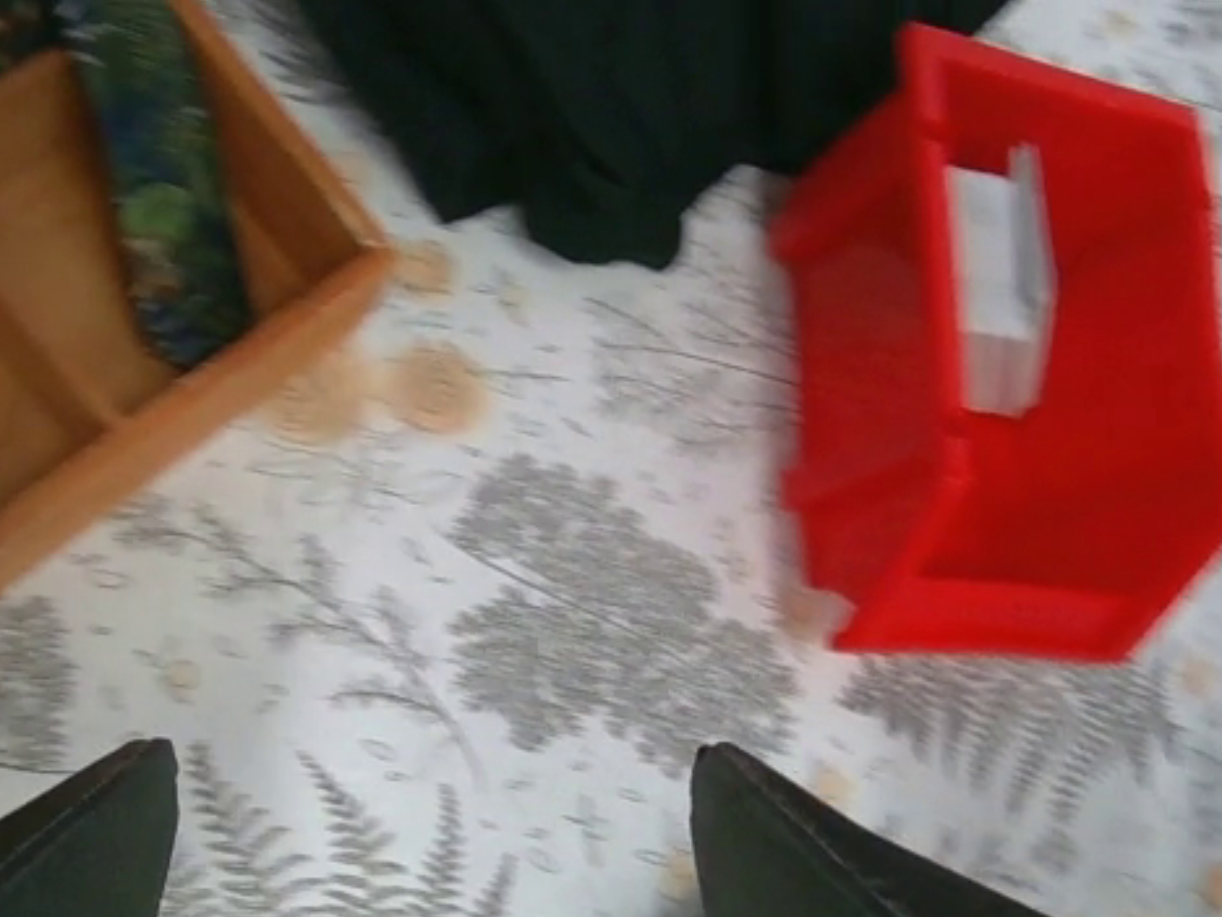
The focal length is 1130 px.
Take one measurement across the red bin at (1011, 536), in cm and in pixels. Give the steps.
Physical size ≈ 12.7 cm
Edges: (800, 354), (1220, 332)
Apparent size = sqrt((1220 - 800)^2 + (354 - 332)^2) = 421 px
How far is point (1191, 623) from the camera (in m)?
0.437
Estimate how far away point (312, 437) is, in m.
0.328
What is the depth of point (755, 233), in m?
0.393
